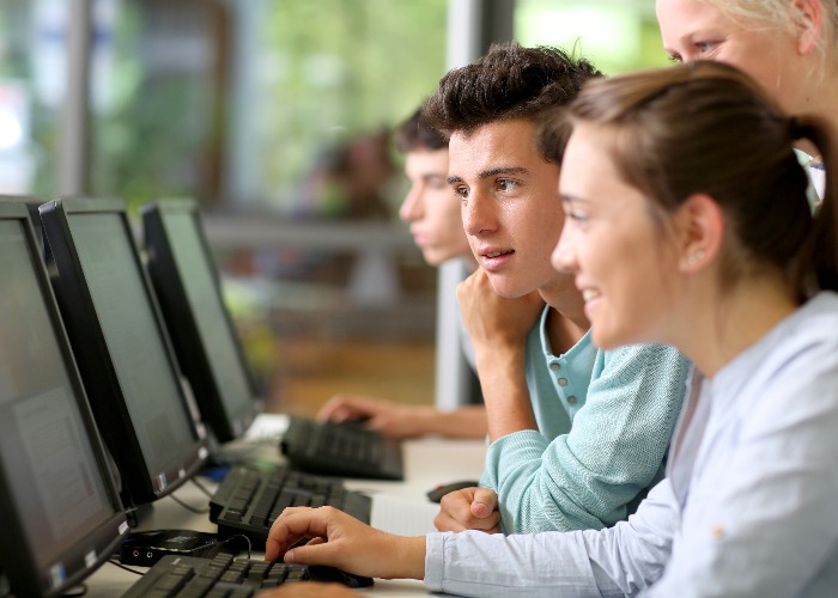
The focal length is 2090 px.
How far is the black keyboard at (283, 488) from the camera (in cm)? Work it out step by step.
Opposite edges: (209, 507), (371, 511)
Real span ≈ 17.9 cm
Span in pixels = √((371 - 209)² + (511 - 507)²) = 162 px
Depth = focal length × real span / span in pixels = 2090 × 17.9 / 162 = 230.9 cm
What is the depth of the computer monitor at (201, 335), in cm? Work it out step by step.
Opposite edges: (161, 200), (237, 439)
Real span ≈ 30.6 cm
Span in pixels = √((237 - 161)² + (439 - 200)²) = 251 px
Depth = focal length × real span / span in pixels = 2090 × 30.6 / 251 = 254.8 cm
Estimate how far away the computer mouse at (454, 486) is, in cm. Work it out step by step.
Opposite edges: (428, 501), (475, 480)
Real span ≈ 6.0 cm
Span in pixels = √((475 - 428)² + (501 - 480)²) = 51 px
Depth = focal length × real span / span in pixels = 2090 × 6.0 / 51 = 245.9 cm
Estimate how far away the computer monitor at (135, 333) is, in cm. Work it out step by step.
Opposite edges: (66, 198), (168, 494)
Real span ≈ 32.8 cm
Span in pixels = √((168 - 66)² + (494 - 198)²) = 313 px
Depth = focal length × real span / span in pixels = 2090 × 32.8 / 313 = 219.0 cm
